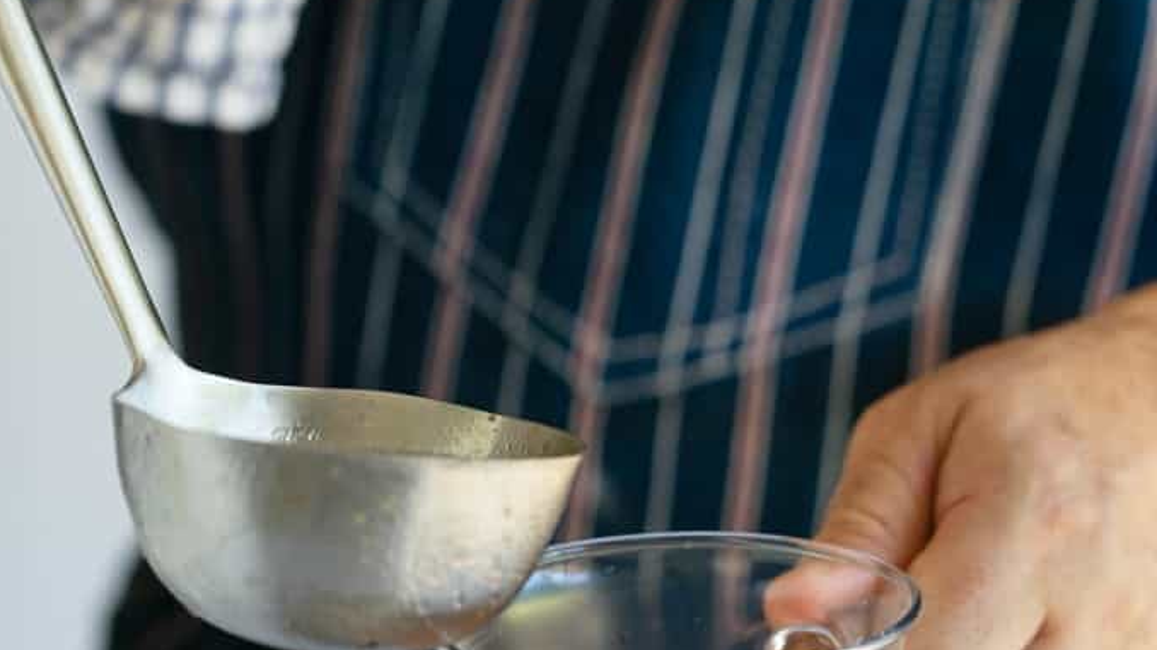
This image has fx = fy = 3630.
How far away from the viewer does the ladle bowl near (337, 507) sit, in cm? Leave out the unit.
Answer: 70.4
